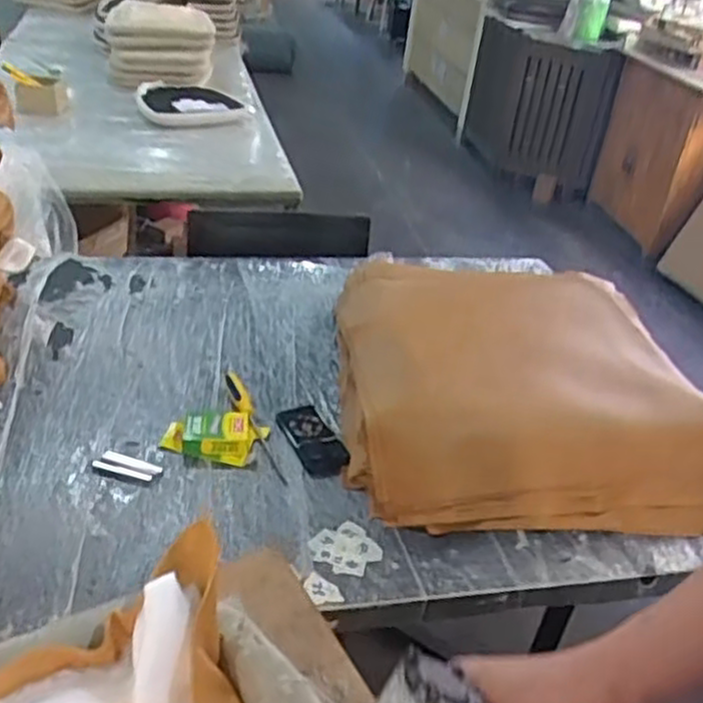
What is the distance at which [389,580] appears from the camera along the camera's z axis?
1114 millimetres

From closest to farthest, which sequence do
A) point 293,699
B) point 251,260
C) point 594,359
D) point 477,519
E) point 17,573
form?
point 293,699, point 17,573, point 477,519, point 594,359, point 251,260

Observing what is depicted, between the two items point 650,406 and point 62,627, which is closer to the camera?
point 62,627

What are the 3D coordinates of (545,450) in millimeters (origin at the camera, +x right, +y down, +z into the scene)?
(318, 162, 1236)

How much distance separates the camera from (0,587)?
3.407 feet

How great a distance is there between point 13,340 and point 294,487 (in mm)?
655

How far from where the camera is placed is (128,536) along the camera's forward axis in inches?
44.99

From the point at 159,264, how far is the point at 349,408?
2.406 feet

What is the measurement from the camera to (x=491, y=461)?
1210mm

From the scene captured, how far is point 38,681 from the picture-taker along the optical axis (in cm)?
56.4

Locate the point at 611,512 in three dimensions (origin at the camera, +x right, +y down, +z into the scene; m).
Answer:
(0.424, 0.262, 1.229)

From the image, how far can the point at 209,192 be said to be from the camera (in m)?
2.586

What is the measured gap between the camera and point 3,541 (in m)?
1.102

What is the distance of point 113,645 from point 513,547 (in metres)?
0.765

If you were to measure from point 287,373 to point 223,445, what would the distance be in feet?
0.869

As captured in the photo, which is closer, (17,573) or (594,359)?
(17,573)

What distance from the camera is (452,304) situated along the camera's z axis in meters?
1.442

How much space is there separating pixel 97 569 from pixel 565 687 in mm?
841

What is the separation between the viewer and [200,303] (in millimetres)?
1712

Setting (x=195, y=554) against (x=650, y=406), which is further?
(x=650, y=406)

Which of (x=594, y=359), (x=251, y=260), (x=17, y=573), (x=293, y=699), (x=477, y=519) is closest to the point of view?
(x=293, y=699)

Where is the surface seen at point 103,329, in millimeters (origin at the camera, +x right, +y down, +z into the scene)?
(-518, -45, 1576)

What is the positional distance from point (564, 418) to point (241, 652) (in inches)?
31.94
